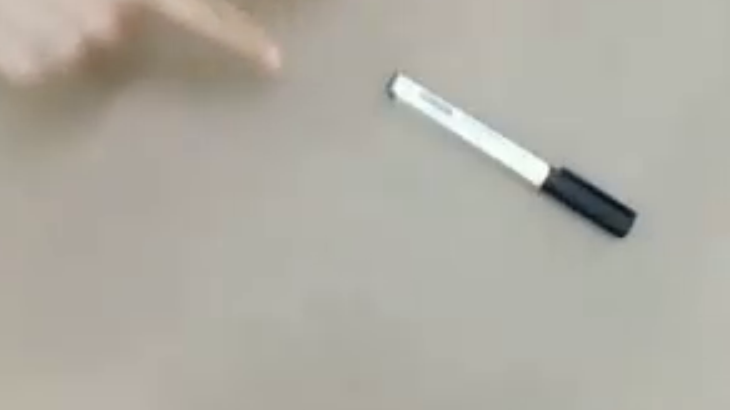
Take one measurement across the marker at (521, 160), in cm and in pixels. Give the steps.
Actual size: about 13.8 cm
Edge pixels: (390, 80), (631, 227)
Size in pixels = sqrt((631 - 390)^2 + (227 - 80)^2) = 282 px
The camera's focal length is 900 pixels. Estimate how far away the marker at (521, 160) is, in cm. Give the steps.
Depth = focal length * actual size / size in pixels = 900 * 13.8 / 282 = 44.0 cm
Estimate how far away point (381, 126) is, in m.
0.44
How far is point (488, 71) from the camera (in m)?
0.44
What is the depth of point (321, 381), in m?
0.43
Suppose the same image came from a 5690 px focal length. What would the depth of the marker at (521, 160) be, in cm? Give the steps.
Depth = focal length * actual size / size in pixels = 5690 * 13.8 / 282 = 278.4 cm
